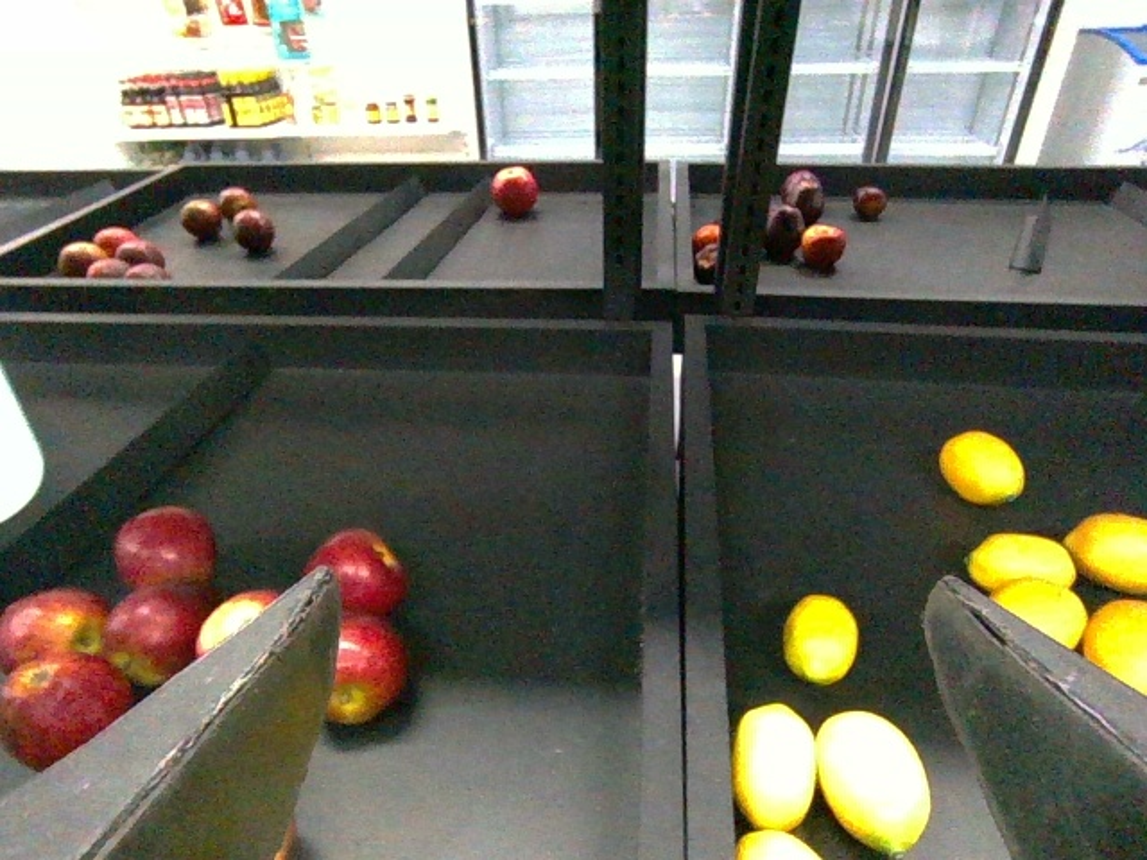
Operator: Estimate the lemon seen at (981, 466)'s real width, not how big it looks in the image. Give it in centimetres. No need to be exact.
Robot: 8 centimetres
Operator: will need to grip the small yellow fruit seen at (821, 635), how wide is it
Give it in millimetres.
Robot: 55 millimetres
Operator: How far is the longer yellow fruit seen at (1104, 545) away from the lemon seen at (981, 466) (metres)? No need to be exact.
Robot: 0.13 metres
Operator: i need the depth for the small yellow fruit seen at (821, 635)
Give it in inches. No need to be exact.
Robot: 21 inches
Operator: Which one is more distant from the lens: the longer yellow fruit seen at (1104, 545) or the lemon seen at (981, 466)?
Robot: The lemon
